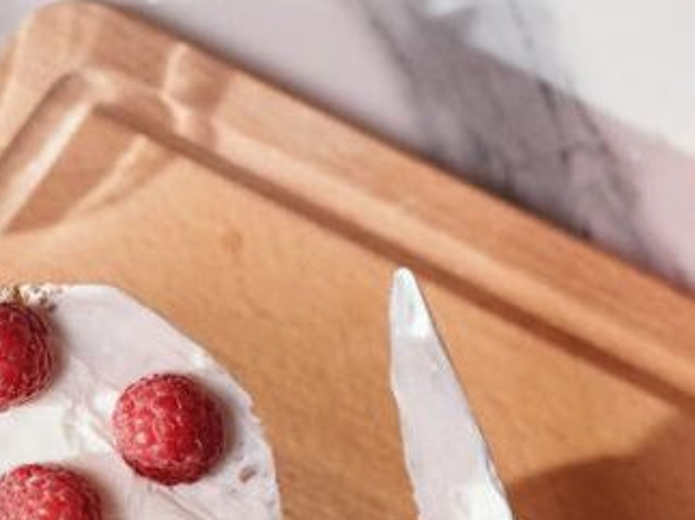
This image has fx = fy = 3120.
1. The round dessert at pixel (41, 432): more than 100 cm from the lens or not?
No.
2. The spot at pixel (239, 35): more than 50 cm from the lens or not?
Yes.
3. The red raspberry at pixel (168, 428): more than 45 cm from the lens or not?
Yes.
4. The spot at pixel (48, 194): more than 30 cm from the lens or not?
Yes.
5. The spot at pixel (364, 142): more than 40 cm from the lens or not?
Yes.
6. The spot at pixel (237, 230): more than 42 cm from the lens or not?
Yes.
